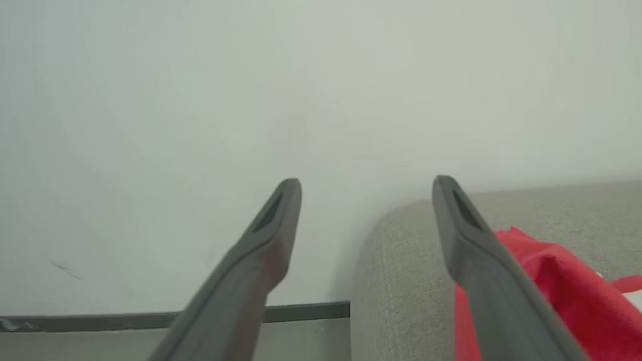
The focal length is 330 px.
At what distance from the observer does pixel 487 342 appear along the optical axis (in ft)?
0.226

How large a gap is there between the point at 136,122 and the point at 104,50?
0.089 m

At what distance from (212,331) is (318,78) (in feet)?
1.177

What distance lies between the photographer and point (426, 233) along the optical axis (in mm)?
350

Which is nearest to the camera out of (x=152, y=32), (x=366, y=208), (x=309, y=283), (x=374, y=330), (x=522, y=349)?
(x=522, y=349)

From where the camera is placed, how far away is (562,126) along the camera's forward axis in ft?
1.339

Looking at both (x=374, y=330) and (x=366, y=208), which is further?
(x=366, y=208)

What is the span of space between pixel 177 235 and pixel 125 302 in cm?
22.7

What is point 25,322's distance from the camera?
695 millimetres

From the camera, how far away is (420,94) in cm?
39.4

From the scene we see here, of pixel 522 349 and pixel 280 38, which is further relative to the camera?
pixel 280 38

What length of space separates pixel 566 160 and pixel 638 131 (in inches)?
3.88

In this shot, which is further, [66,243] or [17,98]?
[66,243]

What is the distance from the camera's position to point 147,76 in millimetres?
401

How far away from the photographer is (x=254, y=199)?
0.500 m

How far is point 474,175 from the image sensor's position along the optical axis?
1.500ft

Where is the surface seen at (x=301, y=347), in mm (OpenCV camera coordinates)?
(-34, 309, 623)

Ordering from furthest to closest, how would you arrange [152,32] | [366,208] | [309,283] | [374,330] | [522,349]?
[309,283] > [366,208] > [152,32] > [374,330] > [522,349]

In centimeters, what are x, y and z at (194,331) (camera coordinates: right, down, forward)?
(-2.3, 2.8, 6.4)

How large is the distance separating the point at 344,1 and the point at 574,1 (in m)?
0.247

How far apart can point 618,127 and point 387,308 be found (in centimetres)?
39.9

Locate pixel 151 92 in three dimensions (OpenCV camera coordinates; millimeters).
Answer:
(-202, -106, 413)

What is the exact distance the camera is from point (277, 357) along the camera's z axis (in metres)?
0.611
